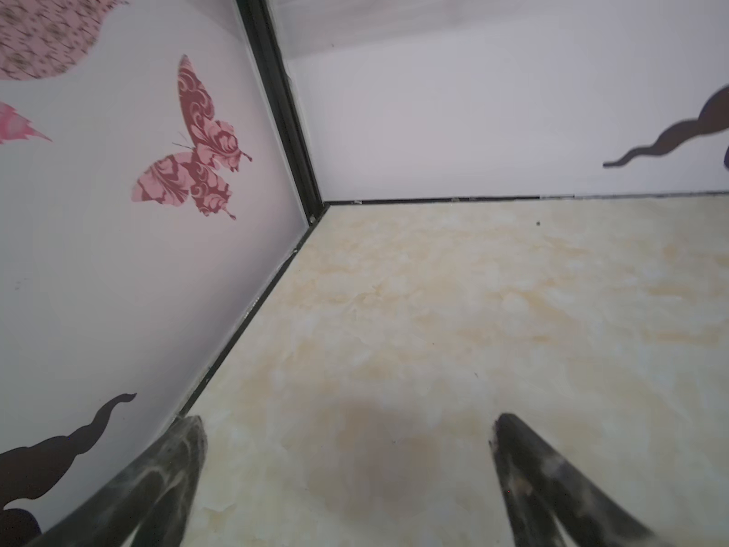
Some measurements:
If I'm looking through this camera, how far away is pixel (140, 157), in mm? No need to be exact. 304
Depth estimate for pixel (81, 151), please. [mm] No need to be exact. 256
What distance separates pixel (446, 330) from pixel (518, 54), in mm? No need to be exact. 340
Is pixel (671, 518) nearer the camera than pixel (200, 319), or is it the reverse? pixel (671, 518)
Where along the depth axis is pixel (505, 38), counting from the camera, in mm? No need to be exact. 384
